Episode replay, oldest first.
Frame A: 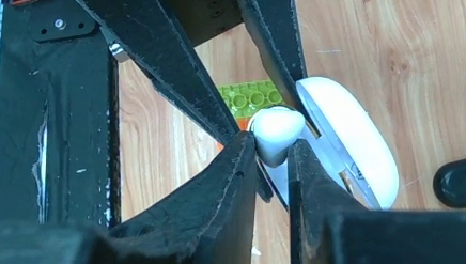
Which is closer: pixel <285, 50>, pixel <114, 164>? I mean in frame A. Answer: pixel <285, 50>
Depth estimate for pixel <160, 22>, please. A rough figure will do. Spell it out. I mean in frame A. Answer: six inches
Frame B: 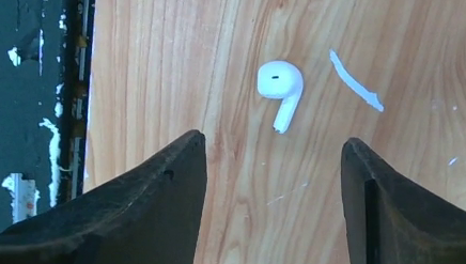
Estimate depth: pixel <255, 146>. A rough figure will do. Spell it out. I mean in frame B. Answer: eight inches
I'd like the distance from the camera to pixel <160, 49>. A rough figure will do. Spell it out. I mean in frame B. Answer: eight inches
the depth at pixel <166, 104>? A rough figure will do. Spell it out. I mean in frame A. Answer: eighteen inches
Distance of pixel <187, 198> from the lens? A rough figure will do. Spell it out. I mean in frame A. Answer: four inches
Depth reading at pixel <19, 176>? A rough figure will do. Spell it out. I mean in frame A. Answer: nineteen inches
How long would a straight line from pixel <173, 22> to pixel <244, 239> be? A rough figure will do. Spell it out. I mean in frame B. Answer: four inches
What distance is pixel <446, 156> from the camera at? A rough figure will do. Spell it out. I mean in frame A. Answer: fifteen inches
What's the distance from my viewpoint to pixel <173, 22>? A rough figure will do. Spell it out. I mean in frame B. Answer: seven inches
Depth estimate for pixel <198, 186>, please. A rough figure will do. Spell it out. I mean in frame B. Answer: six inches
